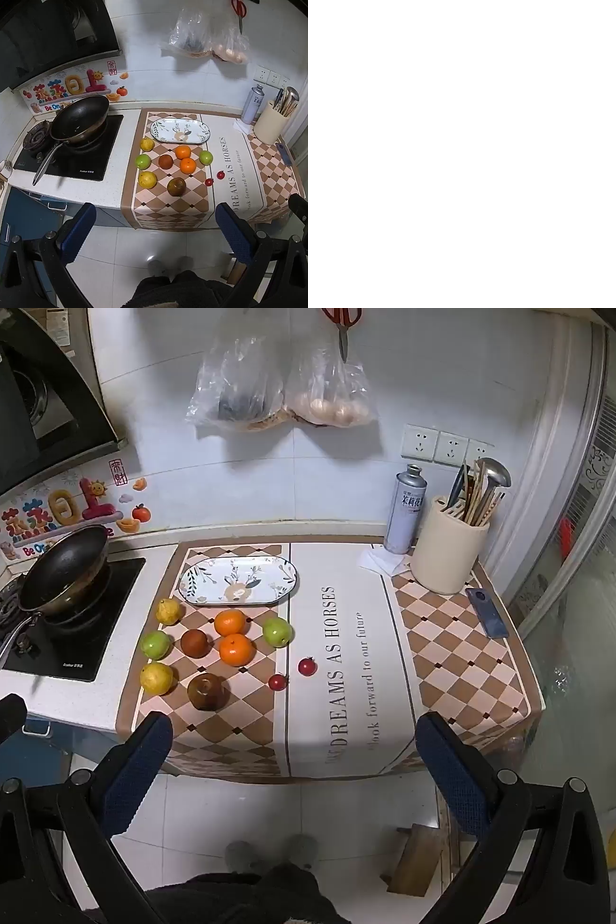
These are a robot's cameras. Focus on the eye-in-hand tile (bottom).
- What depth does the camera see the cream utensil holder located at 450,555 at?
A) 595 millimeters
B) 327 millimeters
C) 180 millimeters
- A)
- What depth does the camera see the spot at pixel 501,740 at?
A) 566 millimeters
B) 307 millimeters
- A)
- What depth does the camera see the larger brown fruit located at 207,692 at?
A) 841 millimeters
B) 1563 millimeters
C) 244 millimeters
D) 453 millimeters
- D)
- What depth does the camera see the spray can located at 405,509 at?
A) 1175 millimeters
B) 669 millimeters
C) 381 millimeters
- B)
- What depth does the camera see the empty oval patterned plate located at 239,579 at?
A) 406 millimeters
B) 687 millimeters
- B)
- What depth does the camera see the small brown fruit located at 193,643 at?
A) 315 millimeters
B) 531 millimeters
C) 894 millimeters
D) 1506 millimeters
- B)
